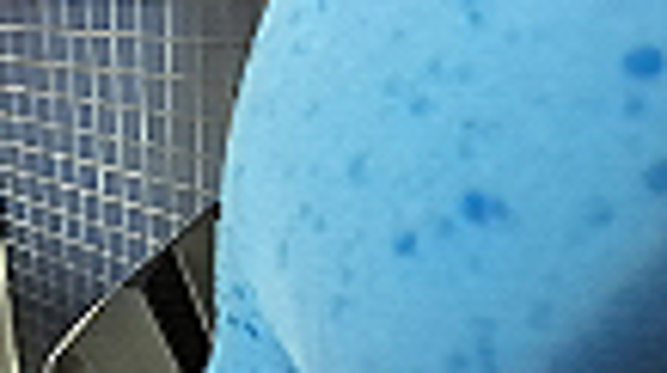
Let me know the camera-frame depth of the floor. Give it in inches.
32.2in
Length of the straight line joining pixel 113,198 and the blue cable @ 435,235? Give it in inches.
not in the image
